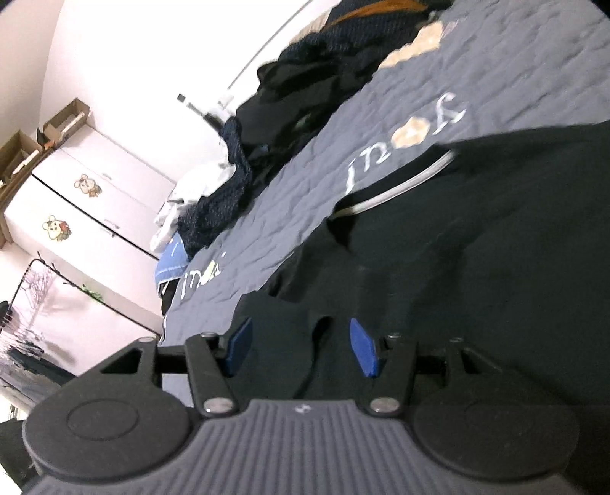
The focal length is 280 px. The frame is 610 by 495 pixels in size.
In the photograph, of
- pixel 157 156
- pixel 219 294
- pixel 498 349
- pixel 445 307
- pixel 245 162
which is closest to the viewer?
pixel 498 349

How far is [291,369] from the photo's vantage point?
0.258 m

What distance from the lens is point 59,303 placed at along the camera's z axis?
1.590 m

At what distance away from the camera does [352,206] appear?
321 mm

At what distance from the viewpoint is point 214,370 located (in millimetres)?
72

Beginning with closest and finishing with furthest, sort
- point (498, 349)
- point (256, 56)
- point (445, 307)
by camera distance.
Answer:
point (498, 349) < point (445, 307) < point (256, 56)

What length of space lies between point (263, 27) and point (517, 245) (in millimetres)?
1674

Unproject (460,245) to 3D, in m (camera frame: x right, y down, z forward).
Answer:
(0.115, -0.007, 0.183)

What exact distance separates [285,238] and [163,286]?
2.763ft

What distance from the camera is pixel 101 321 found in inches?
71.23

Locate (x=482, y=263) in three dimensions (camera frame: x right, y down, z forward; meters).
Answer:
(0.120, 0.006, 0.161)

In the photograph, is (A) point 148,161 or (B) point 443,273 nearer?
(B) point 443,273

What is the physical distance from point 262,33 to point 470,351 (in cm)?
173.1

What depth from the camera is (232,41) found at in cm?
128.7

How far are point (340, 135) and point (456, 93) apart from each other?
0.241 metres

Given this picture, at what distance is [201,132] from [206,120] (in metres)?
0.137

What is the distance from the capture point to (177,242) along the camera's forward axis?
3.370 feet

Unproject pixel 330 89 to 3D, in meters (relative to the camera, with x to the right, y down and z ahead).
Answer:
(0.066, -0.385, 0.576)

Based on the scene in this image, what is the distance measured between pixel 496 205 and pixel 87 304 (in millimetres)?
2468

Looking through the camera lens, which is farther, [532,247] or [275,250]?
[275,250]

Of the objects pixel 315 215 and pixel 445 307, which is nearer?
pixel 445 307

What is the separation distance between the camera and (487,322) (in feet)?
0.467

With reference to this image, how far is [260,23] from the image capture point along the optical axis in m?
1.172
